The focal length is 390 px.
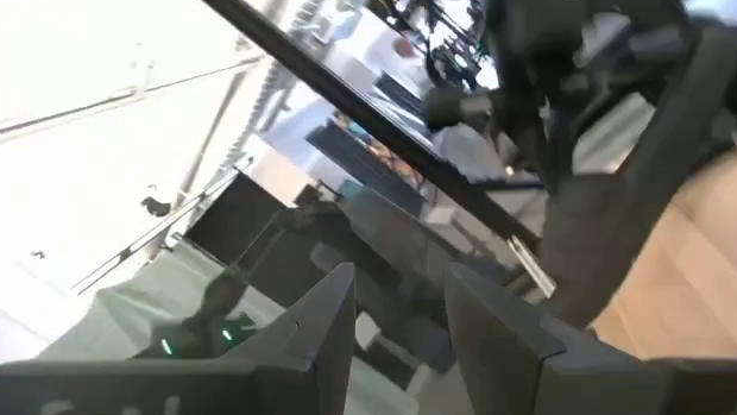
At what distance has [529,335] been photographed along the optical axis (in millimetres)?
65

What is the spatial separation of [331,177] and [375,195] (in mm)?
3395

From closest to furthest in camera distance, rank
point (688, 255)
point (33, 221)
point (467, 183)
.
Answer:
1. point (688, 255)
2. point (467, 183)
3. point (33, 221)

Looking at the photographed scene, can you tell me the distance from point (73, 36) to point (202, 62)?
1334 millimetres

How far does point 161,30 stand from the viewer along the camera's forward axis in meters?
2.840

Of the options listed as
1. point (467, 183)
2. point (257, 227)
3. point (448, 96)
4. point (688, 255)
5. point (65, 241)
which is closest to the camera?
point (448, 96)

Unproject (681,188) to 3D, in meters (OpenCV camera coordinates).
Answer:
(0.466, -0.028, 0.566)

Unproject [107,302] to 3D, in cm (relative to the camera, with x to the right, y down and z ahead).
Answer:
(-115.7, 42.2, 168.3)

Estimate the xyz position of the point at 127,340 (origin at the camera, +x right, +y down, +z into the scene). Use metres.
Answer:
(-1.035, 0.573, 1.631)

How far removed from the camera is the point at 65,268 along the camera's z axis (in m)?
3.268

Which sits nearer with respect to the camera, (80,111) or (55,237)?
(80,111)

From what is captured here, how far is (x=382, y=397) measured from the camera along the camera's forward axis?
2.242 m

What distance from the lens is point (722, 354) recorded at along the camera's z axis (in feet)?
1.266

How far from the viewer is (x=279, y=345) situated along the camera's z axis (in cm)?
6.1

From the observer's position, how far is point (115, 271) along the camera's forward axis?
3.453m

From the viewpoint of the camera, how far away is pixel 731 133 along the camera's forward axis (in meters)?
0.530

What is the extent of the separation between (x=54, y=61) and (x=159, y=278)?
152.0 cm

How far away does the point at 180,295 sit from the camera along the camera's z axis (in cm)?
191.6

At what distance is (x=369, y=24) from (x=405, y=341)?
14.621 ft

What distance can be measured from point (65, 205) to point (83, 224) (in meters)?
0.386

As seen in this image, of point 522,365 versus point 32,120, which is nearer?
point 522,365

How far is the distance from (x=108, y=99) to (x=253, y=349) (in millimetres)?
3373

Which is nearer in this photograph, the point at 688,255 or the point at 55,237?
the point at 688,255
